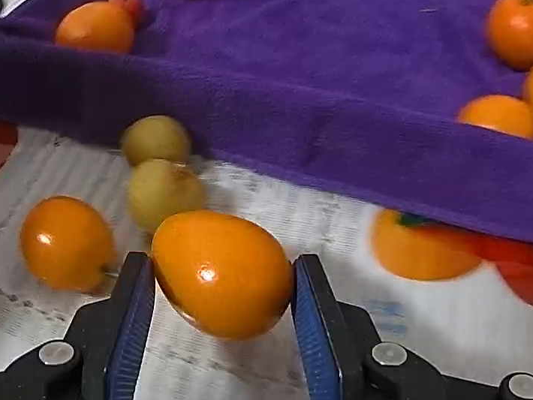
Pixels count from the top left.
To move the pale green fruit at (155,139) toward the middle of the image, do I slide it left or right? Right.
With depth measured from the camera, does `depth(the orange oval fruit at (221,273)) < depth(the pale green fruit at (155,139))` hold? Yes.
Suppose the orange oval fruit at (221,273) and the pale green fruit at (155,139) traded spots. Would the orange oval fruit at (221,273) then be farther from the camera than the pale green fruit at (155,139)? Yes.
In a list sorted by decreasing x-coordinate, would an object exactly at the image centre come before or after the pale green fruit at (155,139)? Before.
